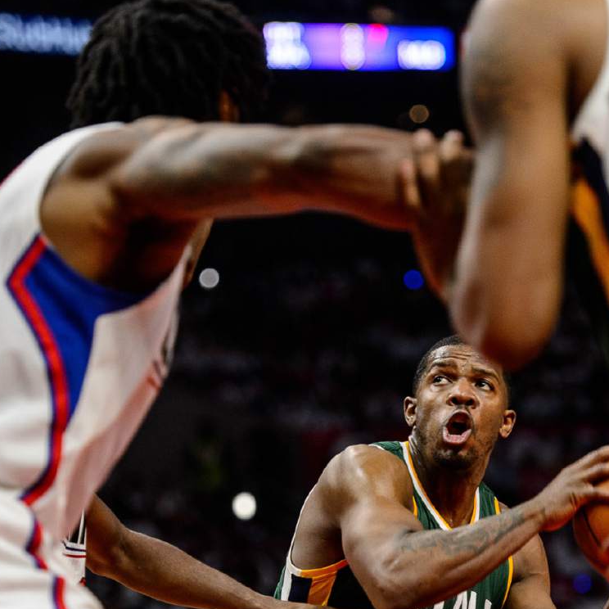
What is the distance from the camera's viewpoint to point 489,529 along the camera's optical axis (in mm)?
3083

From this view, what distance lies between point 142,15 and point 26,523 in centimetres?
107

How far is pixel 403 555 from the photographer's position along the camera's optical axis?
3161mm

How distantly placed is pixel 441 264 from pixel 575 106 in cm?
34

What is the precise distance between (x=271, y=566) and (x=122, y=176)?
43.3 feet

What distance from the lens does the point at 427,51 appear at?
1856 cm

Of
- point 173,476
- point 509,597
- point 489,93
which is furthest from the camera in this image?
point 173,476

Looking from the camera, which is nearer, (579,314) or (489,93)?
(489,93)

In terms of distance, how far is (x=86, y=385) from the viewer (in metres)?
2.24

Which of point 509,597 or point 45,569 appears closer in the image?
point 45,569

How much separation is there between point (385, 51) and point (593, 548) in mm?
16458

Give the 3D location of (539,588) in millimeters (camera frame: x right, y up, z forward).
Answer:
(822, -994, 4161)

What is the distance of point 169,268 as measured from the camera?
2.34 m

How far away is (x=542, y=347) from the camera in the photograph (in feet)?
6.45

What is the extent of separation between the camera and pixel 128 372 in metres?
2.33

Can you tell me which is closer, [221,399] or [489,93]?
[489,93]

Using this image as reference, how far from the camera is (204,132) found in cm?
215

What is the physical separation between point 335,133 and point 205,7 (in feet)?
2.14

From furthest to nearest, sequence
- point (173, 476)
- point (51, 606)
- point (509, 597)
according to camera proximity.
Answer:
point (173, 476) → point (509, 597) → point (51, 606)

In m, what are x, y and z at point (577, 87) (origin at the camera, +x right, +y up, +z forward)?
(0.42, 0.33, 1.82)

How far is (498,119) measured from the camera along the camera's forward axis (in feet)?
5.89

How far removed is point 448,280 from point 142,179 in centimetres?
59

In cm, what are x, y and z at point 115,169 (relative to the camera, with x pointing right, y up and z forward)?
(-35, 25, 220)
